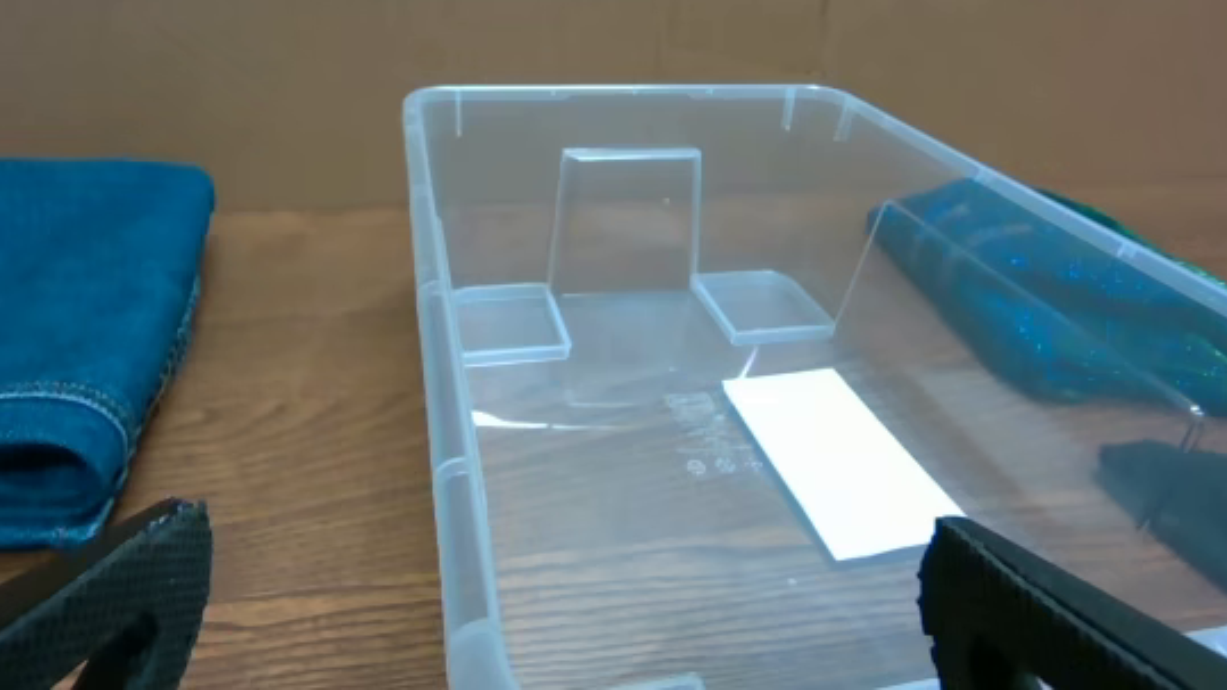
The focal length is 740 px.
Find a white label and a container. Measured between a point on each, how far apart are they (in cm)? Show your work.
White label: pixel (870, 499), depth: about 34.0 cm
Container: pixel (684, 237), depth: about 48.6 cm
Offset across the image: about 14.4 cm
Depth offset = 48.6 - 34.0 = 14.6 cm
Total distance = sqrt(offset across the image^2 + depth offset^2) = sqrt(14.4^2 + 14.6^2) = 20.5 cm
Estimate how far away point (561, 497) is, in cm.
33.4
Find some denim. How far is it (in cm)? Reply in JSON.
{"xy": [17, 265], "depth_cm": 38.4}
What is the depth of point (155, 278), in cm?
37.5
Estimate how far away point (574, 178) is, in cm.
45.1
